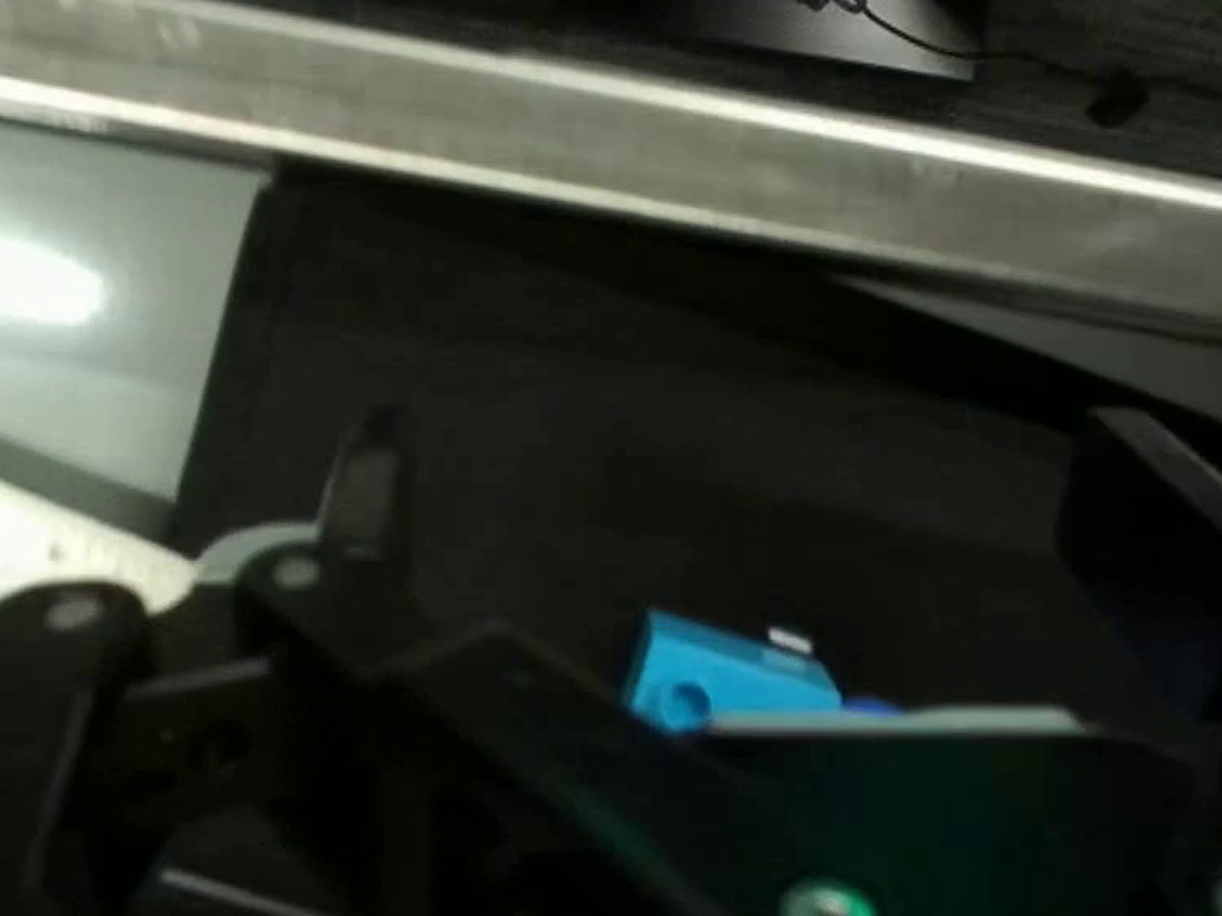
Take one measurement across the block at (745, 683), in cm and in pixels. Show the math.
Actual span: about 5.3 cm
Endpoints: (630, 666), (896, 706)
Span in pixels = sqrt((896 - 630)^2 + (706 - 666)^2) = 269 px
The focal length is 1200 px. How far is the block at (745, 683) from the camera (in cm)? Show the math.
Depth = focal length * actual span / span in pixels = 1200 * 5.3 / 269 = 23.6 cm
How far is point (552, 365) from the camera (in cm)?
22.6
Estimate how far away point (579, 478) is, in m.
0.226
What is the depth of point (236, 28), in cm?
18.6
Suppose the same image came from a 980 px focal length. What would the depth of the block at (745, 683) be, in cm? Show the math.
Depth = focal length * actual span / span in pixels = 980 * 5.3 / 269 = 19.3 cm
